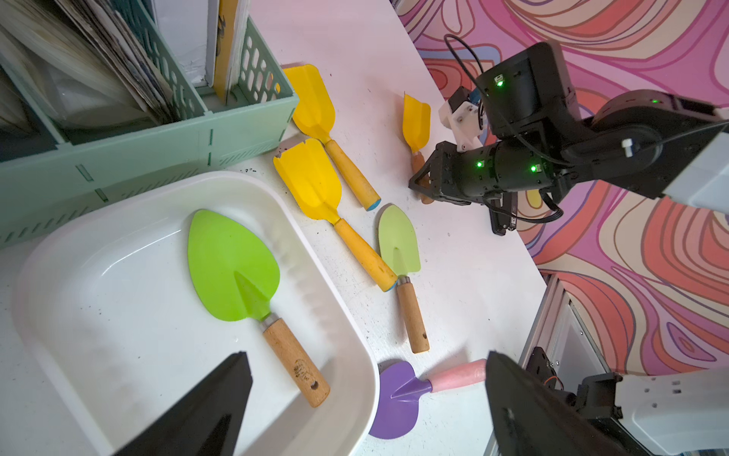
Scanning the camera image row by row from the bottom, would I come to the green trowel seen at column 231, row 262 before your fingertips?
No

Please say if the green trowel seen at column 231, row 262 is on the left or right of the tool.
Left

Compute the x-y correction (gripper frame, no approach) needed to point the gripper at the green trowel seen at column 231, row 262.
Left 5.2 inches, down 2.2 inches

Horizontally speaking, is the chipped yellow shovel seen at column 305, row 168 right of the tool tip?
No

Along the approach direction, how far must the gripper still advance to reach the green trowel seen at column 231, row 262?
5.7 inches

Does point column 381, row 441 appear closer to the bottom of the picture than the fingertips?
Yes

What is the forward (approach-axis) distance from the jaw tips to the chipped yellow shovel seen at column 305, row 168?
9.8 inches

